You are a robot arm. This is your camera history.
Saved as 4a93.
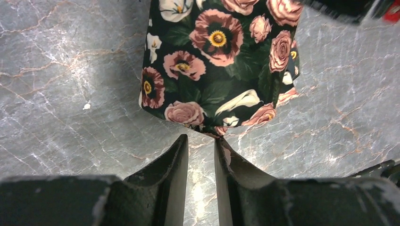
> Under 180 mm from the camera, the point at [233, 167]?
Yep
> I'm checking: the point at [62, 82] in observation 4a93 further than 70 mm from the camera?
Yep
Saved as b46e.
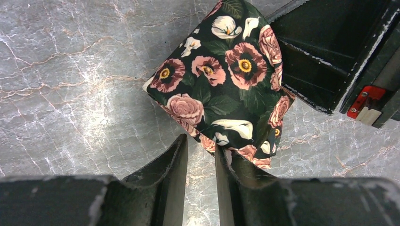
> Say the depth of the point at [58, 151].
140 mm
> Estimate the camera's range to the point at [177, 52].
110 mm
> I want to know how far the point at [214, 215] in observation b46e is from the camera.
187 mm
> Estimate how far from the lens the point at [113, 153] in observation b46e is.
151 mm
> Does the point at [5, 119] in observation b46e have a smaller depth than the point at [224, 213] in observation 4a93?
Nope
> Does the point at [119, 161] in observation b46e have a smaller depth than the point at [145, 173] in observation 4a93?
Nope
